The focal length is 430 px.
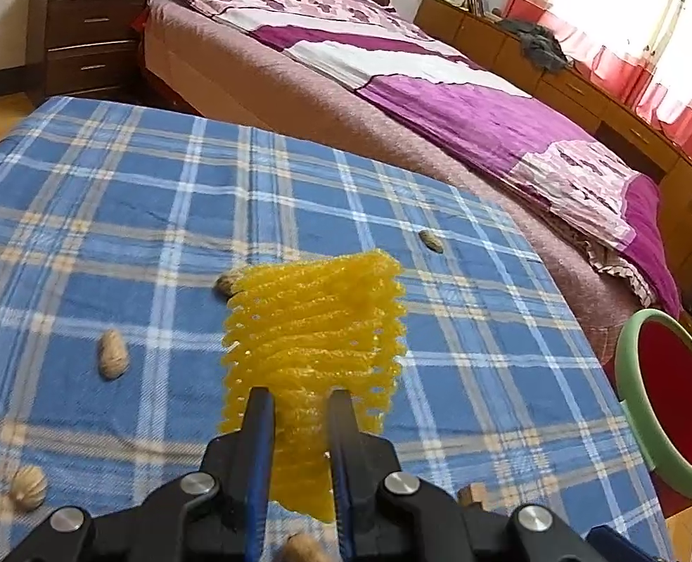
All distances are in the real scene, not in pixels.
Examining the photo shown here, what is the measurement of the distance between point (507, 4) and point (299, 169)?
137.42 inches

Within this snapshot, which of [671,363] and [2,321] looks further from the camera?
[671,363]

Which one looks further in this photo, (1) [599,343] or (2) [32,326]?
(1) [599,343]

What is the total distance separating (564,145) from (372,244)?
1303 millimetres

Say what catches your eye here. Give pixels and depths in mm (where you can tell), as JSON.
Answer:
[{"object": "purple quilt", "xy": [417, 72]}, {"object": "dark nightstand", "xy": [79, 36], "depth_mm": 1154}, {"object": "yellow foam fruit net", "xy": [311, 346]}, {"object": "blue plaid table", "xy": [30, 247], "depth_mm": 217}]

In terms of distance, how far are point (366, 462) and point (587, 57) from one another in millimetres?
3682

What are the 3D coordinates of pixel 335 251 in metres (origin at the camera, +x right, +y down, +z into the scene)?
(-0.008, -0.023, 0.332)

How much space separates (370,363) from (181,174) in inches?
10.90

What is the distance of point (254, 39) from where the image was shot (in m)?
1.157

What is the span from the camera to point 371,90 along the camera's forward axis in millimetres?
1003

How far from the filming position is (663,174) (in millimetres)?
2335

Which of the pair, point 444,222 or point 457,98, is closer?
point 444,222

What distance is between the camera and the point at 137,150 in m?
0.331

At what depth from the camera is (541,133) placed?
1.306 m

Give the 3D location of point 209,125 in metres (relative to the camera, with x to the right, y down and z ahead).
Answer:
(-0.137, -0.160, 0.406)

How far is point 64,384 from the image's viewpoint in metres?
0.173

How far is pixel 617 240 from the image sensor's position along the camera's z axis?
74.8 cm

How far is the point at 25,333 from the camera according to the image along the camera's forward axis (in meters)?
0.180
